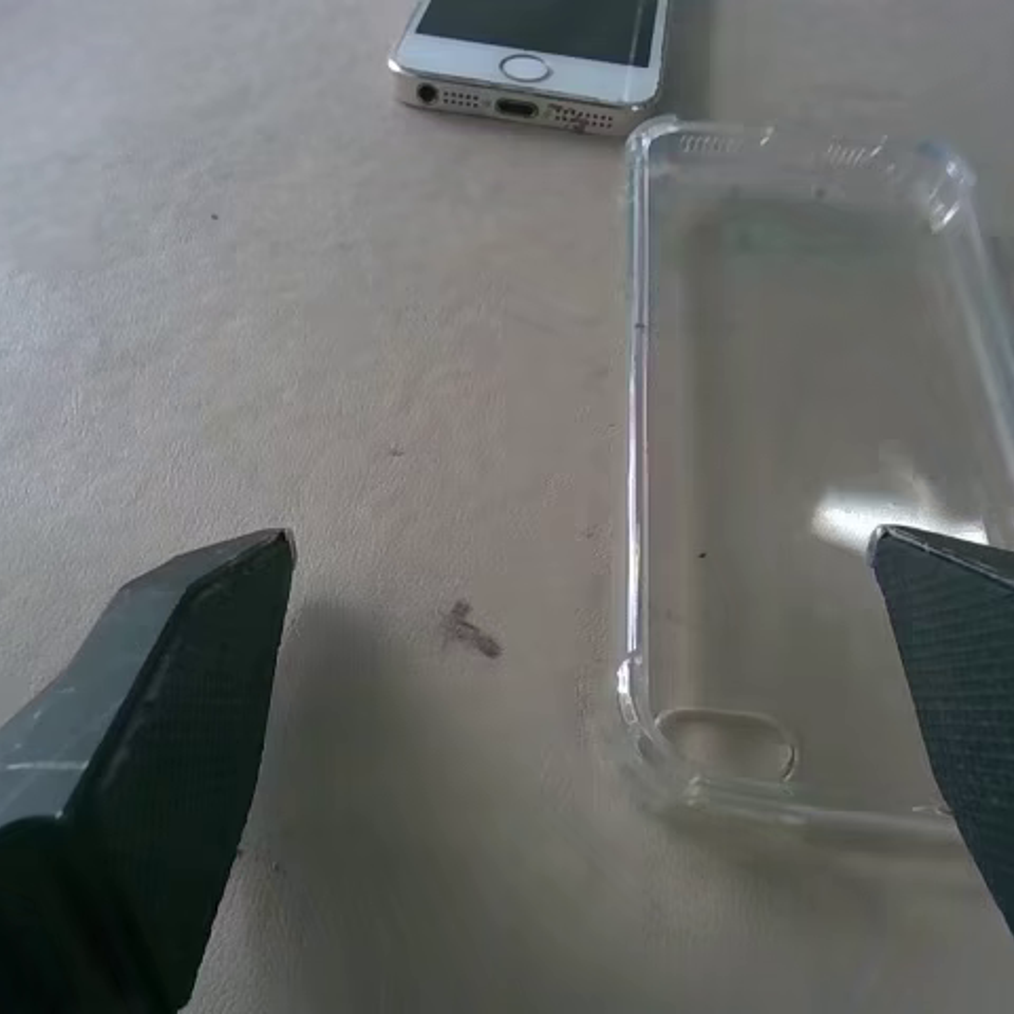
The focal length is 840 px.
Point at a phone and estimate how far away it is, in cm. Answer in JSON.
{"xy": [533, 47], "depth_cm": 16.8}
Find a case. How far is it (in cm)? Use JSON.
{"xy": [822, 444], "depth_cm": 12.6}
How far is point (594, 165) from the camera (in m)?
0.16
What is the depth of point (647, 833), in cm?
9.4
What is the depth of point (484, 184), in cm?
15.6
